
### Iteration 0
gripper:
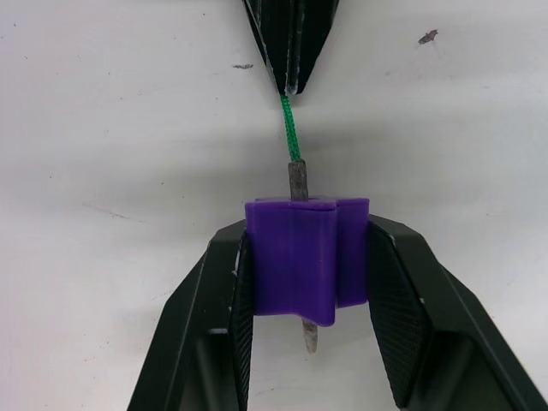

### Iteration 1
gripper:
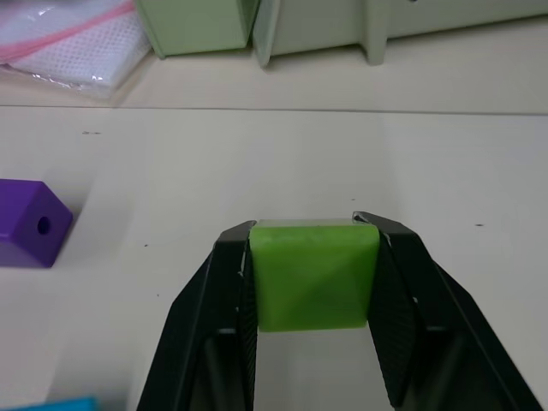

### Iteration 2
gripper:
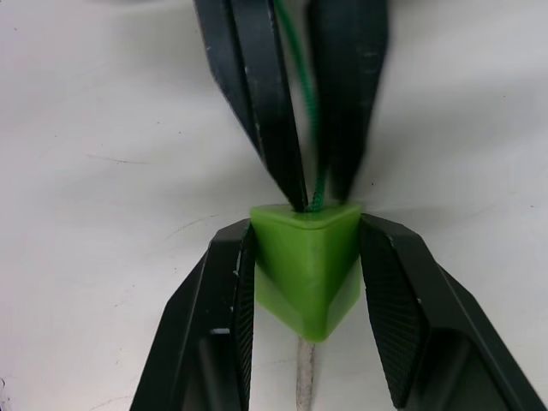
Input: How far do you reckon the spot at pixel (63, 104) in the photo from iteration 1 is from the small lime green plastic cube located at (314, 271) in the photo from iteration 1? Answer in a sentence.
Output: distance from the spot at pixel (63, 104) in the photo from iteration 1 to the small lime green plastic cube located at (314, 271) in the photo from iteration 1 is roughly 22.5 centimetres
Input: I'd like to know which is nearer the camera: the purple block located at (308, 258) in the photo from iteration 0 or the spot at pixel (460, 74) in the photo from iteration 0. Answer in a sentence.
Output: Checking the purple block located at (308, 258) in the photo from iteration 0 against the spot at pixel (460, 74) in the photo from iteration 0, the one with less depth is the purple block located at (308, 258) in the photo from iteration 0.
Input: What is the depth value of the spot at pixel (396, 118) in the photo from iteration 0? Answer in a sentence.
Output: Relative to the camera, the spot at pixel (396, 118) in the photo from iteration 0 sits at a depth of 11.0 centimetres.
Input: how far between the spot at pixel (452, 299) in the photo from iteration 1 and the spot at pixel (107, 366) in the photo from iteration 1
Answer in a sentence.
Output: The segment joining the spot at pixel (452, 299) in the photo from iteration 1 and the spot at pixel (107, 366) in the photo from iteration 1 has a length of 11.7 centimetres.
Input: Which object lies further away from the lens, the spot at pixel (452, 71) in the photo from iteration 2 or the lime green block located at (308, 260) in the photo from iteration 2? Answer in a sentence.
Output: When the spot at pixel (452, 71) in the photo from iteration 2 and the lime green block located at (308, 260) in the photo from iteration 2 are compared by camera distance, the farther is the spot at pixel (452, 71) in the photo from iteration 2.
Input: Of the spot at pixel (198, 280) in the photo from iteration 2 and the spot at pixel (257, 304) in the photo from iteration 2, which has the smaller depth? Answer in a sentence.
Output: Between the spot at pixel (198, 280) in the photo from iteration 2 and the spot at pixel (257, 304) in the photo from iteration 2, the one that comes first in depth is the spot at pixel (198, 280) in the photo from iteration 2.
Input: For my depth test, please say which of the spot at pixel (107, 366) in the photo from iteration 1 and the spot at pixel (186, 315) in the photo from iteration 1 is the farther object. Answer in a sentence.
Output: Of the spot at pixel (107, 366) in the photo from iteration 1 and the spot at pixel (186, 315) in the photo from iteration 1, the more remote from the camera is the spot at pixel (107, 366) in the photo from iteration 1.
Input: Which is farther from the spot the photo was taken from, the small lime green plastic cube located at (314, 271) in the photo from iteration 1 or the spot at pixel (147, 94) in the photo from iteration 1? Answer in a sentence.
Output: Of the small lime green plastic cube located at (314, 271) in the photo from iteration 1 and the spot at pixel (147, 94) in the photo from iteration 1, the one sitting further away is the spot at pixel (147, 94) in the photo from iteration 1.
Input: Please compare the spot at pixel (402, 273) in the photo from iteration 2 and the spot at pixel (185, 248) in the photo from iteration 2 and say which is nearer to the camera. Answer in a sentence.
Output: Measured from the camera, the closer of the spot at pixel (402, 273) in the photo from iteration 2 and the spot at pixel (185, 248) in the photo from iteration 2 is the spot at pixel (402, 273) in the photo from iteration 2.
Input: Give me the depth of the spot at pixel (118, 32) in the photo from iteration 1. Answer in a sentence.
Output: The range from the camera to the spot at pixel (118, 32) in the photo from iteration 1 is 22.8 centimetres.
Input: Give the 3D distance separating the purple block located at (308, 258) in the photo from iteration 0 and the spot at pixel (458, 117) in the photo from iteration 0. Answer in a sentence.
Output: distance from the purple block located at (308, 258) in the photo from iteration 0 to the spot at pixel (458, 117) in the photo from iteration 0 is roughly 7.6 centimetres
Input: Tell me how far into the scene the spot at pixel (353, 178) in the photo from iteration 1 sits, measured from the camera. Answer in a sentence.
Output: The camera is separated from the spot at pixel (353, 178) in the photo from iteration 1 by 17.1 centimetres.
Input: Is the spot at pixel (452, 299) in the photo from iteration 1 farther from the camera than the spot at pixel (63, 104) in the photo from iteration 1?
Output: no
